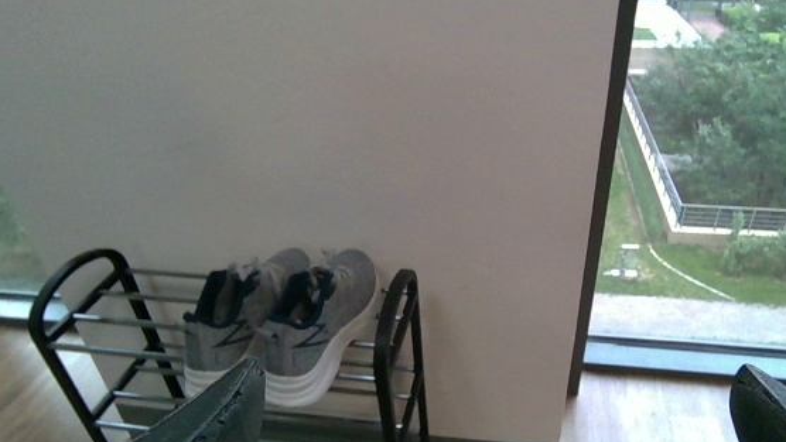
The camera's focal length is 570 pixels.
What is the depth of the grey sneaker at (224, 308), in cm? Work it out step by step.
True size ≈ 7.2 cm
Edge pixels: (202, 292), (254, 330)
Size in the image = √((254 − 202)² + (330 − 292)²) = 64 px
Distance from the camera = focal length × true size / size in the image = 570 × 7.2 / 64 = 64.1 cm
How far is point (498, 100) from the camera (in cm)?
60.7
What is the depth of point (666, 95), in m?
0.884
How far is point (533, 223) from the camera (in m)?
0.685
